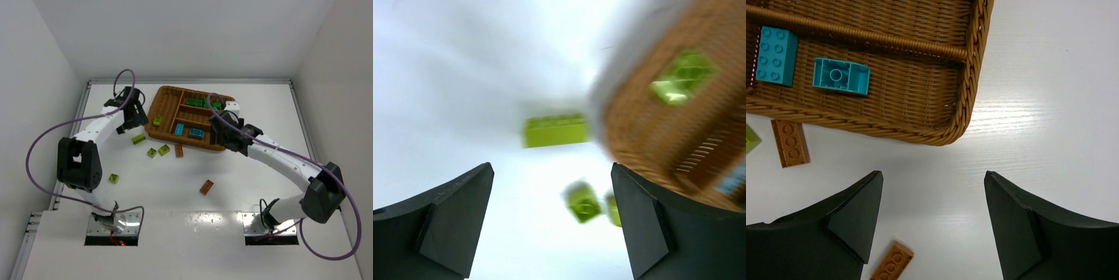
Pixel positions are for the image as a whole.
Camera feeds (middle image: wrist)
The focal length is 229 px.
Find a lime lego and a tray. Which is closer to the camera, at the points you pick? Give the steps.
Lime lego: pixel (555, 129), depth ≈ 21.5 cm
Tray: pixel (642, 123), depth ≈ 24.0 cm
Comparison: 21.5 < 24.0
Closer: lime lego
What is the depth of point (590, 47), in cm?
21.9
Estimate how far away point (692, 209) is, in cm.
7.5
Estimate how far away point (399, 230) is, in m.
0.06
